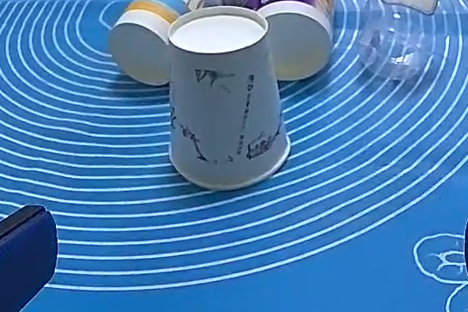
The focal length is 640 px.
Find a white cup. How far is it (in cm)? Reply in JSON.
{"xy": [231, 142], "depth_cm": 32.1}
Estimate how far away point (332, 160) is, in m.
0.350
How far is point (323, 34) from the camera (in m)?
0.394
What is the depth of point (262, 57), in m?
0.313
